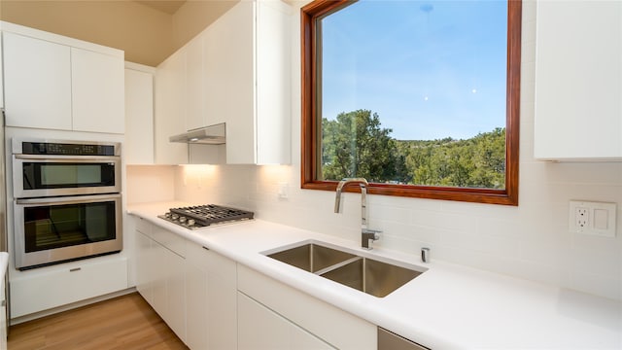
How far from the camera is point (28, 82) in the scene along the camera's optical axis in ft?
7.44

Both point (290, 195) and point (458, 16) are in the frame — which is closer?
point (458, 16)

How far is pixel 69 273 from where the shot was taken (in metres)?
2.50

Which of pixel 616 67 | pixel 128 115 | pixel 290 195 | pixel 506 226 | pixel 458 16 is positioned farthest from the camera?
pixel 128 115

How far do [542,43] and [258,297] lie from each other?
1.38 m

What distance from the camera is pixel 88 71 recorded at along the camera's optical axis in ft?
8.39

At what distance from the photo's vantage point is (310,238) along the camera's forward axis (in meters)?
1.77

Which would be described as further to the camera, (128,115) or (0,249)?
(128,115)

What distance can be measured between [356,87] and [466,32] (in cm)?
65

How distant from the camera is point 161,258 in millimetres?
2295

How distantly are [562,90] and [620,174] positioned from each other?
0.43 meters

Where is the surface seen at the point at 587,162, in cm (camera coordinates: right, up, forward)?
(94, 4, 100)

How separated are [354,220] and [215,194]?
162cm

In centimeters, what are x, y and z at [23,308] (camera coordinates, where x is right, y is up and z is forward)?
(-224, -104, 229)

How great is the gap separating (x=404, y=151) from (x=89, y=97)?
2688mm

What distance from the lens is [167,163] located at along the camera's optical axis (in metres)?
2.94

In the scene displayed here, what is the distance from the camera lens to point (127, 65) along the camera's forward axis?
291 centimetres

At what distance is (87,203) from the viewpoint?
2570 mm

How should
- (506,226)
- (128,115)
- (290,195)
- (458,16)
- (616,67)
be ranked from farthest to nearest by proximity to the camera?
(128,115) → (290,195) → (458,16) → (506,226) → (616,67)

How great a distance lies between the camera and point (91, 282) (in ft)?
8.56

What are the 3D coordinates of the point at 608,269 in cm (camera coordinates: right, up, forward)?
(98, -31, 97)

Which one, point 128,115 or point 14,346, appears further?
point 128,115

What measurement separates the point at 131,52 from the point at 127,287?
2.54 meters
